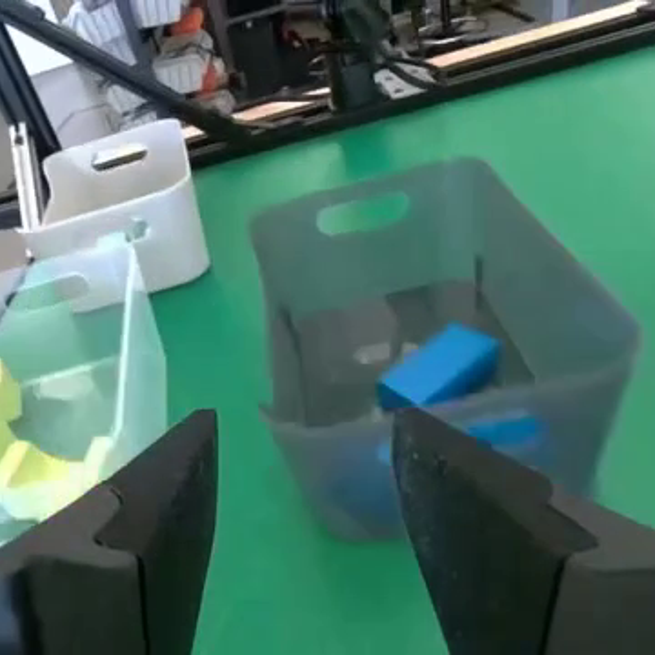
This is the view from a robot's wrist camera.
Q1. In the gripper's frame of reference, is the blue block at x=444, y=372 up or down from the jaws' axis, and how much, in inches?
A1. down 2.6 in

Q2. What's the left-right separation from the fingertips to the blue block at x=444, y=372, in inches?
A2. right 3.4 in

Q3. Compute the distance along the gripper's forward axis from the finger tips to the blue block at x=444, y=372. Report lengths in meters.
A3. 0.170 m

